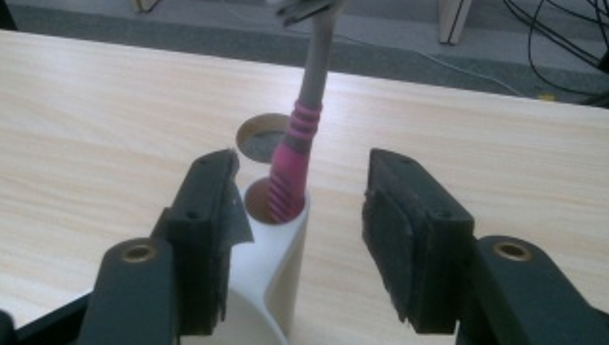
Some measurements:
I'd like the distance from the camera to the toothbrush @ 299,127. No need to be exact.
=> 0.11 m.
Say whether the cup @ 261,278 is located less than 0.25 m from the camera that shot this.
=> Yes.
